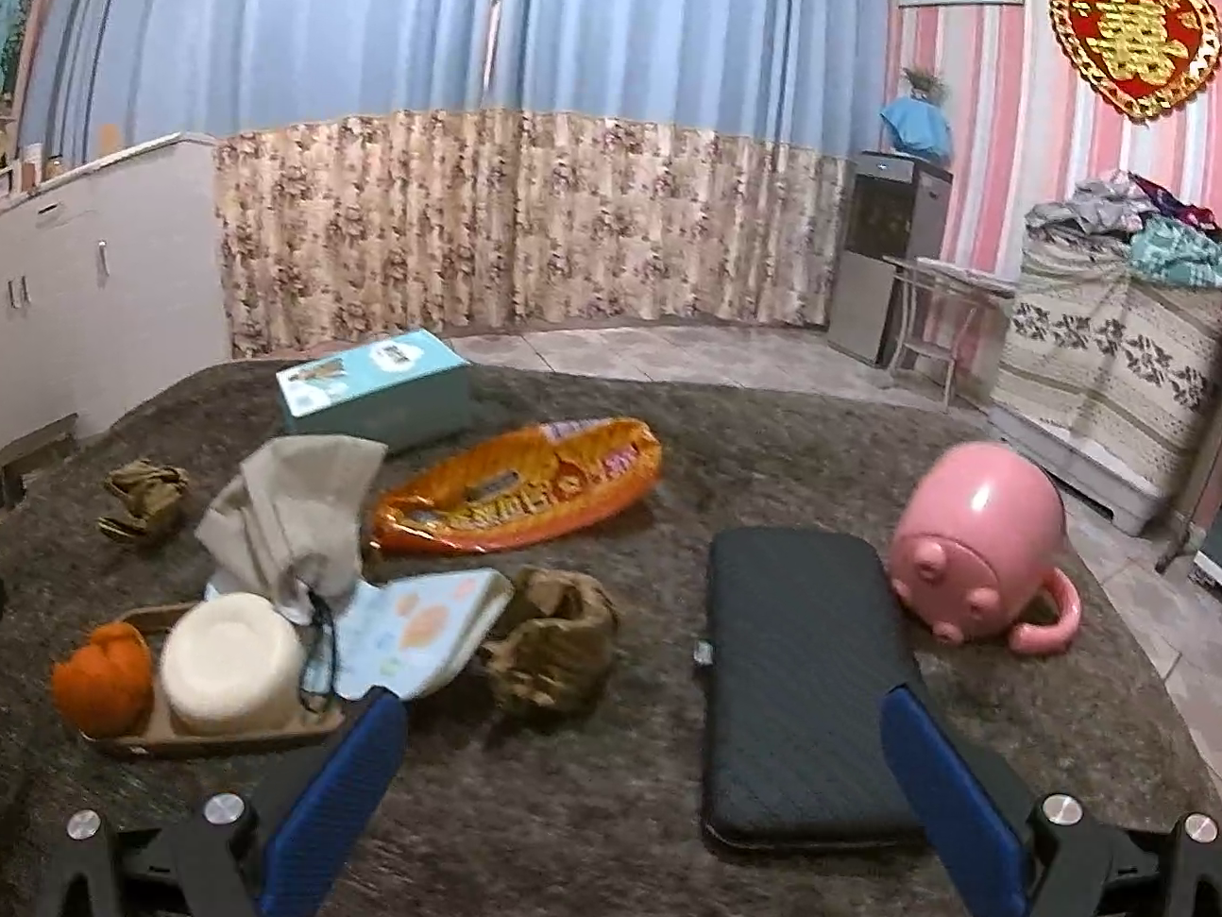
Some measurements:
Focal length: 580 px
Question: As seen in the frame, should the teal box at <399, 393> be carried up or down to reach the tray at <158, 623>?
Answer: down

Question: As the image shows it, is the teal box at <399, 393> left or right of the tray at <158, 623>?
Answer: right

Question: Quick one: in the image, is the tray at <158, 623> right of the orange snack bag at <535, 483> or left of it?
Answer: left

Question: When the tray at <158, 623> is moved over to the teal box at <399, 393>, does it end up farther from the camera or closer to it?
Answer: farther

